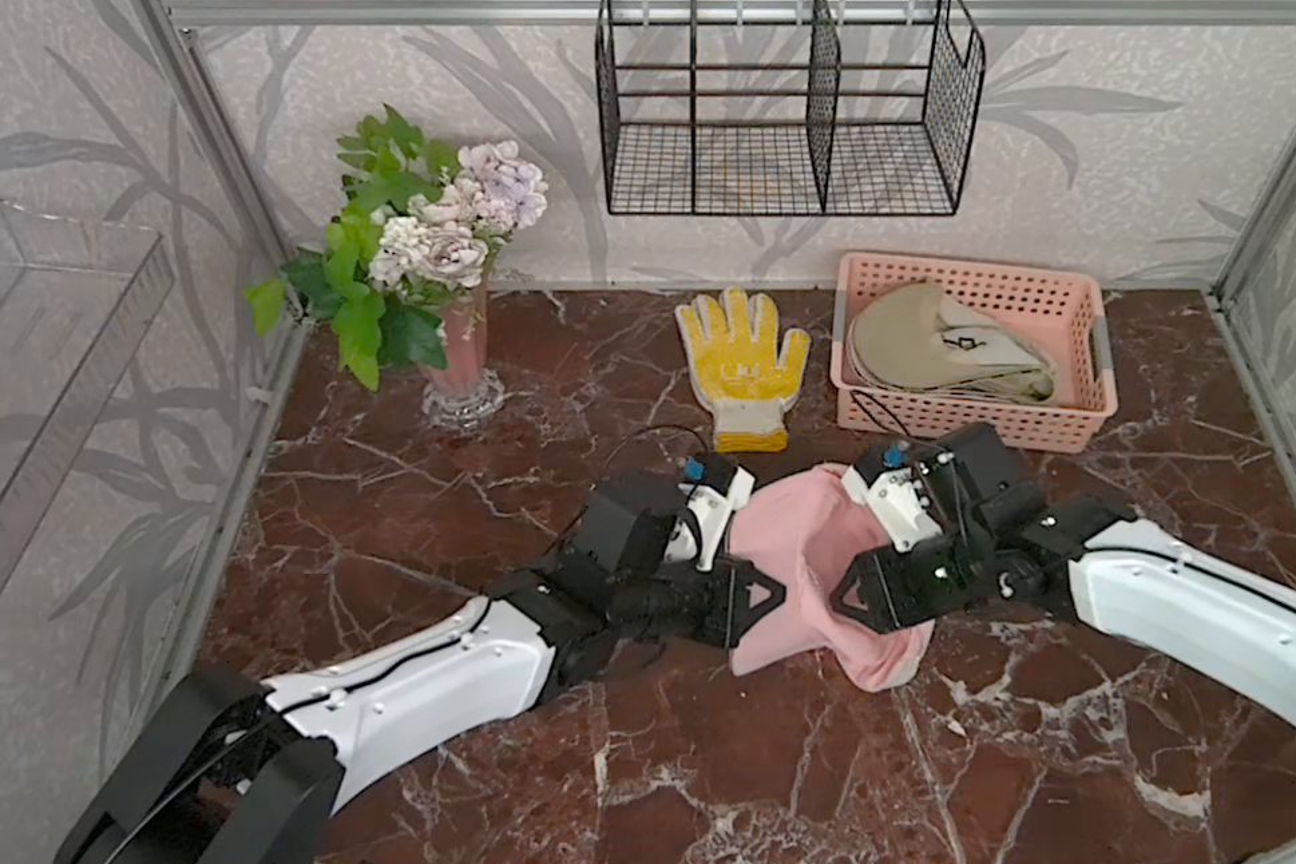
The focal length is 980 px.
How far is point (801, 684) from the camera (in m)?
0.91
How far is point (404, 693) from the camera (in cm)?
51.7
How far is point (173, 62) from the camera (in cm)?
98.2
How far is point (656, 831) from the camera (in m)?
0.83
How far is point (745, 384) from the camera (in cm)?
112.5
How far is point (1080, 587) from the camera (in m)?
0.61
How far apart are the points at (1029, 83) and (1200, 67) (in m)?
0.18
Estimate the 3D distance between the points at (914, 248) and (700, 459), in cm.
56.5
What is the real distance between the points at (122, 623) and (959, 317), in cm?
93.5
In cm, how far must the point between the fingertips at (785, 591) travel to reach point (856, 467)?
12.2
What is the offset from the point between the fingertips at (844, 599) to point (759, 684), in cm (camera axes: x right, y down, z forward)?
-7.4, 8.8, 4.4
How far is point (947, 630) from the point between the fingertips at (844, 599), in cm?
14.2
